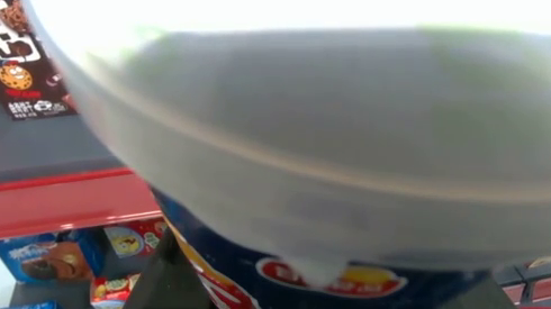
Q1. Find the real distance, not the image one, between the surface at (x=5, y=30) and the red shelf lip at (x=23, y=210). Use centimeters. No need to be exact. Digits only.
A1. 12

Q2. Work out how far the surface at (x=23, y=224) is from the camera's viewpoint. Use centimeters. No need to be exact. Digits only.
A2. 25

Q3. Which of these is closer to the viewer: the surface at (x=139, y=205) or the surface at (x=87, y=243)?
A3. surface at (x=139, y=205)

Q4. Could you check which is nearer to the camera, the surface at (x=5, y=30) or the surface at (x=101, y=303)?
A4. surface at (x=5, y=30)

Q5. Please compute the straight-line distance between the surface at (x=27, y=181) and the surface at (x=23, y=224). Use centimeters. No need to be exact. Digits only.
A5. 3

